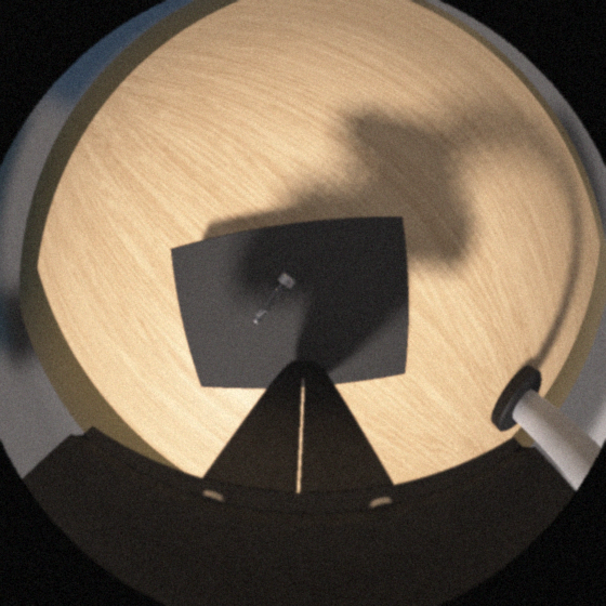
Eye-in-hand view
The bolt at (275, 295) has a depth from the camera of 3.8 inches.
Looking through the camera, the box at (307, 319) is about 4.0 inches away.
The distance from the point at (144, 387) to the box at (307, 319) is 7.7 inches.
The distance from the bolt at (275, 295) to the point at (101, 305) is 8.2 inches.
